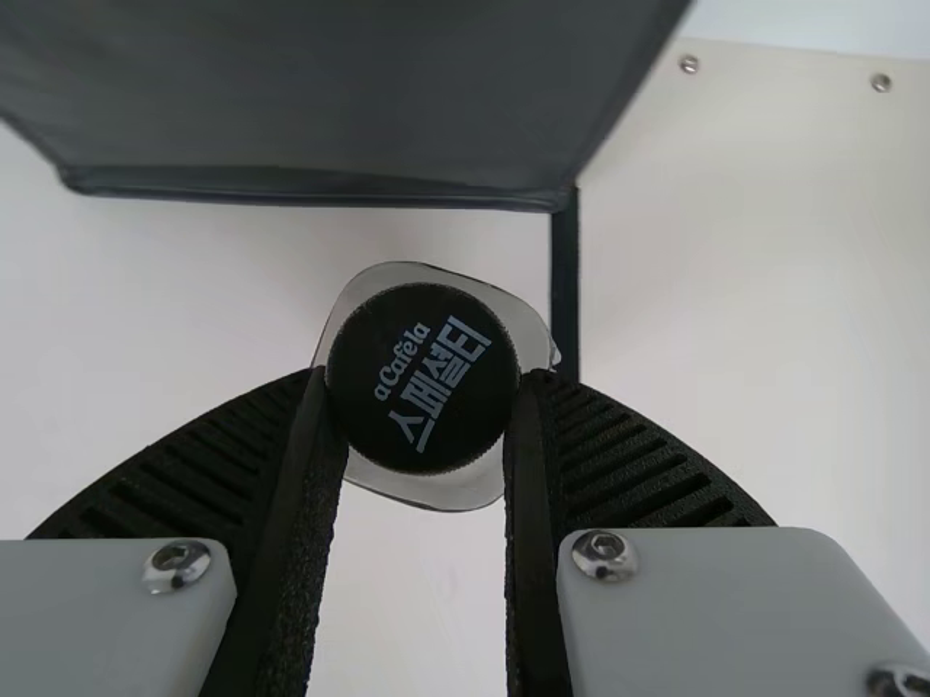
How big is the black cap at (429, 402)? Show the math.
Physical size ≈ 3.6 cm
Opposite edges: (401, 287), (447, 471)
Apparent size = √((447 - 401)² + (471 - 287)²) = 190 px
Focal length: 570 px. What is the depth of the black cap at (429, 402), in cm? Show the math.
Distance = focal length · physical size / apparent size = 570 · 3.6 / 190 = 10.8 cm
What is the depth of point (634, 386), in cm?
34.2
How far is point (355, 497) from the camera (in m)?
0.316
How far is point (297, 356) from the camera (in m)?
0.325
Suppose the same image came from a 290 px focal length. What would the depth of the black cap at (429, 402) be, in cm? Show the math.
Distance = focal length · physical size / apparent size = 290 · 3.6 / 190 = 5.5 cm
